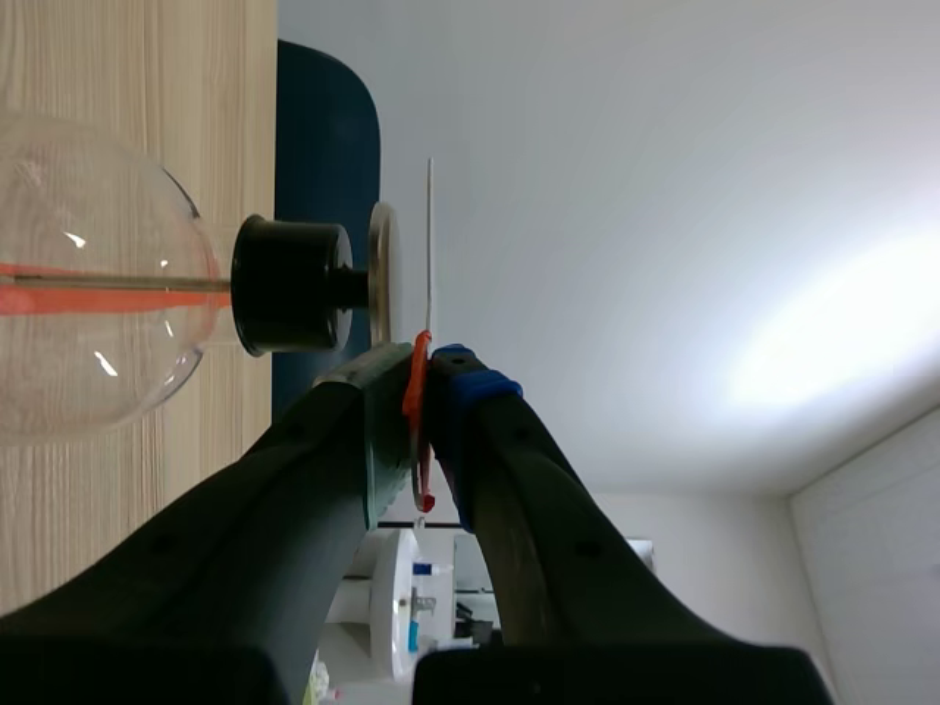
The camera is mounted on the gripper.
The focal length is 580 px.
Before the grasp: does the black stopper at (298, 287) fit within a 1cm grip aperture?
No.
